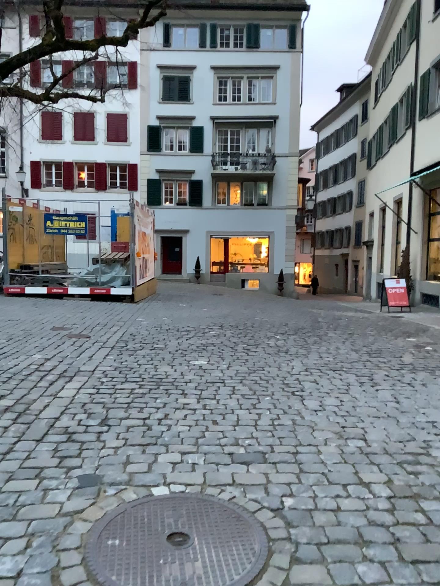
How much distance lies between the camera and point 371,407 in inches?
155

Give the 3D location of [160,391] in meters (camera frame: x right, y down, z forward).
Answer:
(-0.51, 0.92, 4.24)

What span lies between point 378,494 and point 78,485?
5.06 feet

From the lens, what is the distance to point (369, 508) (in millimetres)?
2348

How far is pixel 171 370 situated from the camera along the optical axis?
4.95 meters

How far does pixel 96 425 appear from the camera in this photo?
3.36 m

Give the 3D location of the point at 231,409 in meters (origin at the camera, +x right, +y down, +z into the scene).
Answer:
(0.10, 0.97, 3.81)

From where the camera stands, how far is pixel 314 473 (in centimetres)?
270

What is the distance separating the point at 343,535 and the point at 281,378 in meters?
2.71

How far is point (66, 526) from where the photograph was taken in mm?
2135

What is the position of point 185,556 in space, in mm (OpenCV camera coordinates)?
(-134, 1079, 1941)

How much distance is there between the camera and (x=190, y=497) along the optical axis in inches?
94.5

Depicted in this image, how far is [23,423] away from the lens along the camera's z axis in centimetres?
337

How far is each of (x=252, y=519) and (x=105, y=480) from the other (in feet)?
2.71

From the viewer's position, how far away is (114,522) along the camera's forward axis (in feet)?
7.11

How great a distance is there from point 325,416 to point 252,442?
0.81 meters
